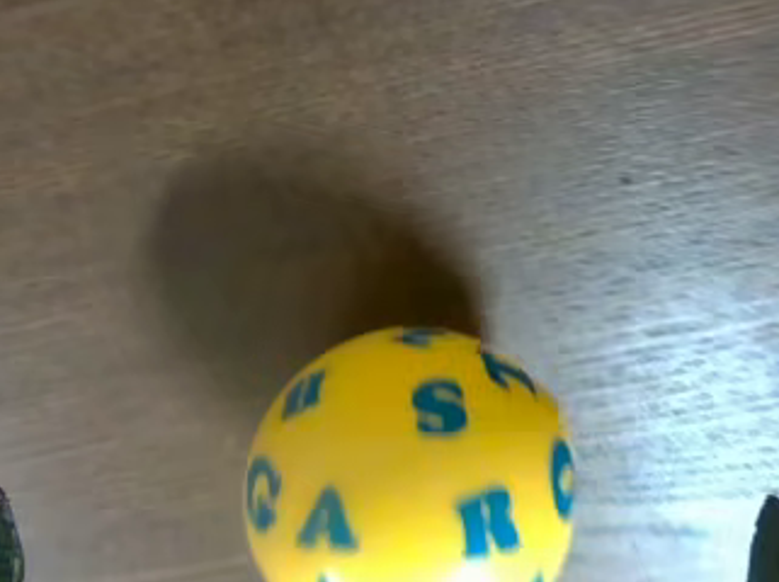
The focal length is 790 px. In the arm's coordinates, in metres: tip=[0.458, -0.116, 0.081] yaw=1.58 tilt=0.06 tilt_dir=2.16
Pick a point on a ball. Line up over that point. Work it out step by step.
Ball: at (411, 469)
Where the gripper would land: (376, 249)
Offset right in the image ≈ 0.005 m
Offset up in the image ≈ -0.016 m
Image right, in the arm's axes = (cos(yaw), sin(yaw)) = (cos(1.58), sin(1.58)) = (-0.009, 1.000)
Image up, in the arm's axes = (-sin(yaw), cos(yaw)) = (-1.000, -0.009)
Move = offset right * image right + offset up * image up = 0.005 * (-0.009, 1.000) + (-0.016) * (-1.000, -0.009) = (0.016, 0.005) m
New position = tip + move = (0.458, -0.116) + (0.016, 0.005) = (0.474, -0.111) m
Length of the move = sqrt(0.016^2 + 0.005^2) = 0.017 m
Lined up before the move (within 0.02 m)? 0.017 < 0.02, so yes
